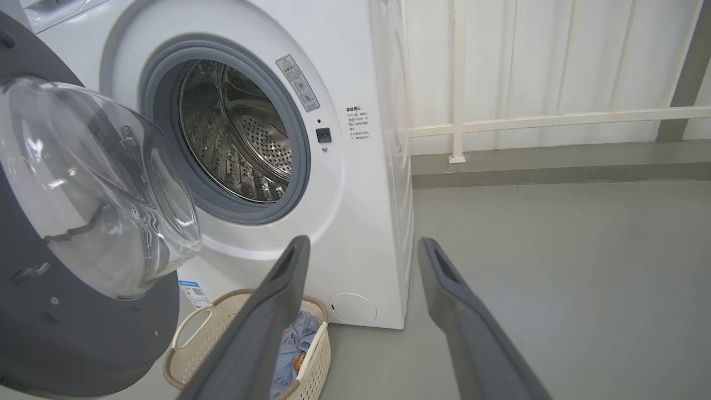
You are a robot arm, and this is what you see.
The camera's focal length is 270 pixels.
Operator: Please report the distance between the lens and pixel column 497, row 188.
Robot: 113.4 cm.
Operator: Looking at this photo, is pixel column 365, row 105 or pixel column 259, row 250 farther from where the picture was taken?
Robot: Pixel column 259, row 250.
Operator: Find the distance between pixel column 245, row 328 and the camera.
Robot: 6.5 cm.
Operator: Relative to the camera, is pixel column 98, row 374 nearer than pixel column 201, row 80? (Y/N)
Robot: Y.
Operator: distance from camera to pixel column 258, row 253?
Robot: 58.6 cm.
